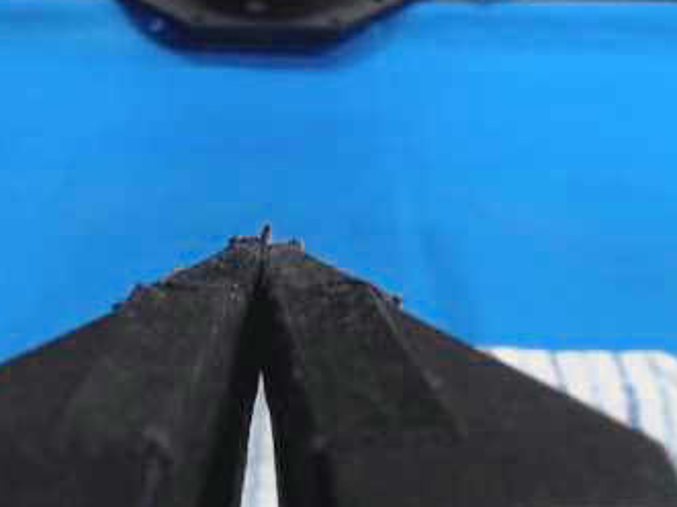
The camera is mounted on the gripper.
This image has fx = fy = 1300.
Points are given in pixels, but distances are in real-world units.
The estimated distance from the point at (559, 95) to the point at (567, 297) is 58 centimeters.
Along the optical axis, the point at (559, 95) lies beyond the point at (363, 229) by 12 centimeters.
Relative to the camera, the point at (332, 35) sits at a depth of 73 centimeters.
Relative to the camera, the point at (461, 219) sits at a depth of 60 centimeters.
